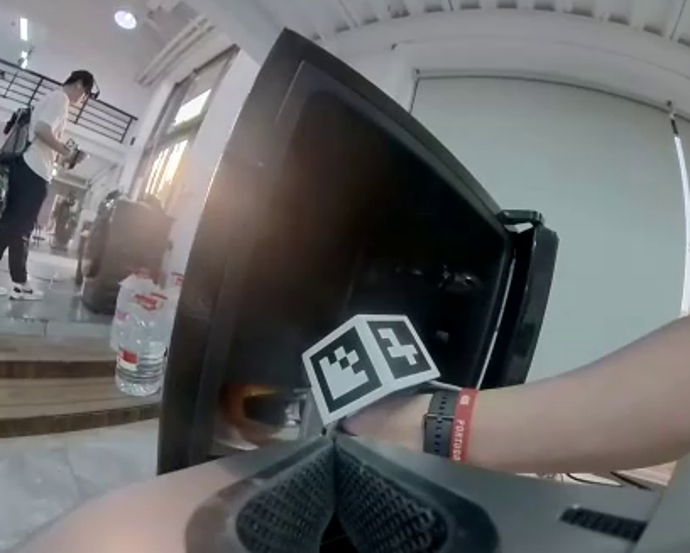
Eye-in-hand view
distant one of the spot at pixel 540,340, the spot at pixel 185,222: the spot at pixel 185,222
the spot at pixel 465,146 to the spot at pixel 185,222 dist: 8.3 feet
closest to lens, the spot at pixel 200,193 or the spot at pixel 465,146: the spot at pixel 465,146
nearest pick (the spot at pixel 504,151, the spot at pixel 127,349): the spot at pixel 127,349
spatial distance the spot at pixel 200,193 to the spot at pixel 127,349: 5.9 feet
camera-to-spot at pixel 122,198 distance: 4.9 feet
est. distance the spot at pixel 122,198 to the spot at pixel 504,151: 8.5 feet
